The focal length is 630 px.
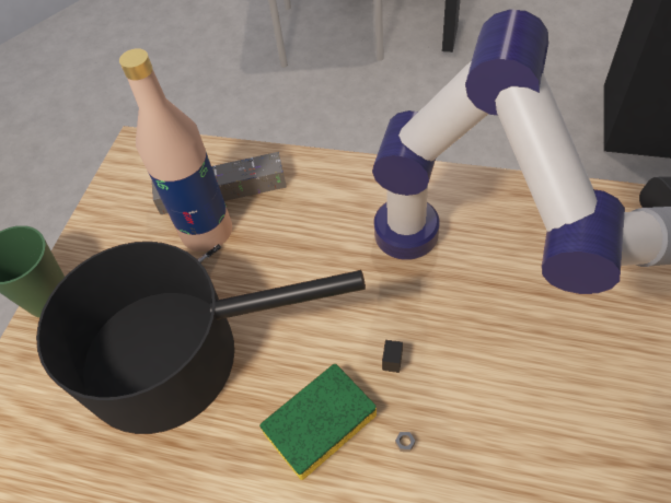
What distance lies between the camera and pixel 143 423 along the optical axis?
2.302 ft

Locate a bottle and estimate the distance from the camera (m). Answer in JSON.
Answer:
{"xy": [176, 160], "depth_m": 0.730}

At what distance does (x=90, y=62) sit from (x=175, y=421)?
2.282m

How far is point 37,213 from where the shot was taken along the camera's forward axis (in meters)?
2.149

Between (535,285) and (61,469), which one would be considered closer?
(61,469)

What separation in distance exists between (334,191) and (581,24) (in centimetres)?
200.7

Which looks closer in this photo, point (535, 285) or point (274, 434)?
point (274, 434)

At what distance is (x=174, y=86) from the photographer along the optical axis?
2471 mm

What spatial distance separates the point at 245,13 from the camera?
270.8cm

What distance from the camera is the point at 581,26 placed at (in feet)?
8.110

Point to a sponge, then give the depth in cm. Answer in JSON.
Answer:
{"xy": [319, 420], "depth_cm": 69.6}

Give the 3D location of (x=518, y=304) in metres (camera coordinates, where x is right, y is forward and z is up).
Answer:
(0.230, 0.789, -0.067)

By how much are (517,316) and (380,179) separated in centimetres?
24.4

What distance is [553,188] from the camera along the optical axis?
1.846ft

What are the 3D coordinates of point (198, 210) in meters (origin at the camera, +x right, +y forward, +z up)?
(-0.176, 0.807, 0.053)

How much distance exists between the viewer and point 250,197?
92.7 centimetres

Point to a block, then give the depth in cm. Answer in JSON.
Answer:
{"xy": [392, 355], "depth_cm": 73.4}

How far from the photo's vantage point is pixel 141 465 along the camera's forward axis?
71.2cm

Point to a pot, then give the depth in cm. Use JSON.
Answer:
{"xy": [152, 332], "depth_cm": 80.5}

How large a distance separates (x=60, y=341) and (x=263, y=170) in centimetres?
35.7

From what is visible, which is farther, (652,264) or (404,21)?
(404,21)
